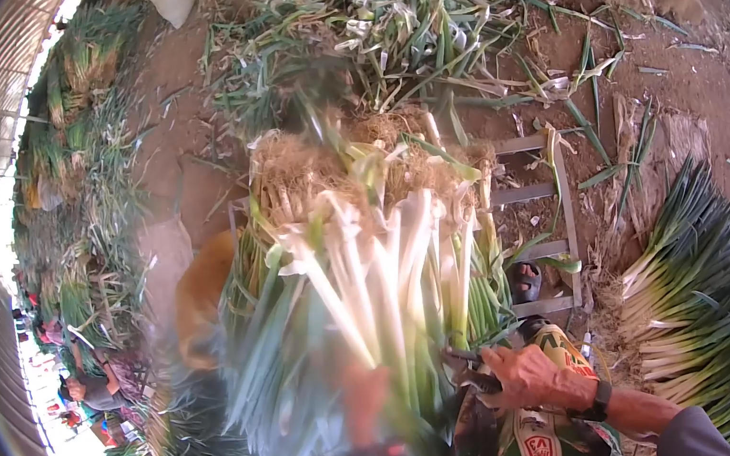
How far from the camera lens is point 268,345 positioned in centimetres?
63.8

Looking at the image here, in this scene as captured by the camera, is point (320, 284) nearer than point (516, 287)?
Yes

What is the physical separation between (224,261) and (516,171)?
120.0cm

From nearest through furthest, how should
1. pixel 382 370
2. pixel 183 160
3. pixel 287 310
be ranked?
pixel 382 370 < pixel 287 310 < pixel 183 160

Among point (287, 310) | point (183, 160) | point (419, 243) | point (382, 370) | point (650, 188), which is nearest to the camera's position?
point (382, 370)

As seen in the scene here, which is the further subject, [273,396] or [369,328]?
[273,396]

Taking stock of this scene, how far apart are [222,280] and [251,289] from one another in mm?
400

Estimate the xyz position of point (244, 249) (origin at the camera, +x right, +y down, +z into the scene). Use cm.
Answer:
(-32.1, 5.8, 73.6)

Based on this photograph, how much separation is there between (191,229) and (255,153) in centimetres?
104.3

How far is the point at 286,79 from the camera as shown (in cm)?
108.9

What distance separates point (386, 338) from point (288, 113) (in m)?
1.017

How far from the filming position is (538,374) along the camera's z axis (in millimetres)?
331

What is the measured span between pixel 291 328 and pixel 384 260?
0.876ft

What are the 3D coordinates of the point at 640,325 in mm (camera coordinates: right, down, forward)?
(952, 359, 643)

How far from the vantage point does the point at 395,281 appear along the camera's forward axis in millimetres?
525

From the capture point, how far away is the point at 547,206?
37.85 inches

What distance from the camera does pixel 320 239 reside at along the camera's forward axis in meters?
0.508

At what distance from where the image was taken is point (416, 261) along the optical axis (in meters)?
0.542

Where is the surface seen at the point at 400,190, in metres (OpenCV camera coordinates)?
(0.064, -0.068, 0.534)

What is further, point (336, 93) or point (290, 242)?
point (336, 93)

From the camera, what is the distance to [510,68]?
95.1 cm

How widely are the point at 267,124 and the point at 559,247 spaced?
4.017 feet

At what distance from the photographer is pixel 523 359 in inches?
13.95
